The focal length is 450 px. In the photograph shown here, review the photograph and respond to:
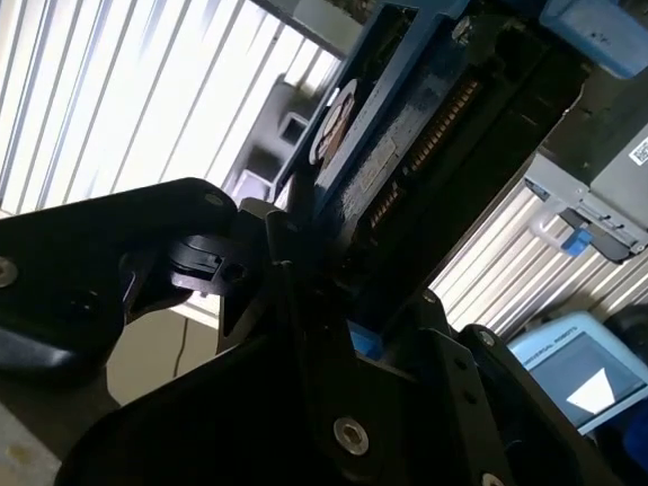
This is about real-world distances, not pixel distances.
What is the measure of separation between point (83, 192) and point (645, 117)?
0.503 meters

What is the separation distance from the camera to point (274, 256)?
10.5 cm

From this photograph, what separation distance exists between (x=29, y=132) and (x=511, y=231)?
0.517m

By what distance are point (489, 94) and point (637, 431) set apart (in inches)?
40.62

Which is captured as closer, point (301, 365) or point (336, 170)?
point (301, 365)

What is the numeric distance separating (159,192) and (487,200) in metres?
0.074

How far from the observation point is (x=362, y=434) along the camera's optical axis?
0.068 m

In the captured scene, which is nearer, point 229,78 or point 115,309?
point 115,309

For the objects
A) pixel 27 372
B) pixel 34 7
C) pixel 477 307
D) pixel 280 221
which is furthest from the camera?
pixel 477 307

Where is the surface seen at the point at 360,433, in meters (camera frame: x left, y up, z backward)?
(-0.006, -0.029, -0.069)

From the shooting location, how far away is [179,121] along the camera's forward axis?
1.424 feet

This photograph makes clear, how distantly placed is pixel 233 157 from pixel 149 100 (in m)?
0.095

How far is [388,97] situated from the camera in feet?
0.406

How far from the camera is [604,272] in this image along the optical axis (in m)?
0.536

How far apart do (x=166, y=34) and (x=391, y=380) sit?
0.401m

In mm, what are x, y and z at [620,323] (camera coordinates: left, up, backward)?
(-388, -105, -581)

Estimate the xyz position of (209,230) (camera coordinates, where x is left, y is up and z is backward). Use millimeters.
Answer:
(27, 3, -104)

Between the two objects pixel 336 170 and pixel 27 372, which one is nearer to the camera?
pixel 27 372

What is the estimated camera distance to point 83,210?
8.6 centimetres

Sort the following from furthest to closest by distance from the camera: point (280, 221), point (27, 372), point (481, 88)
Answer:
point (280, 221), point (481, 88), point (27, 372)

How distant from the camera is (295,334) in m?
0.082

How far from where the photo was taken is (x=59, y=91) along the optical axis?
16.48 inches

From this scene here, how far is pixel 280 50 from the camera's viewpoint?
40.1 centimetres
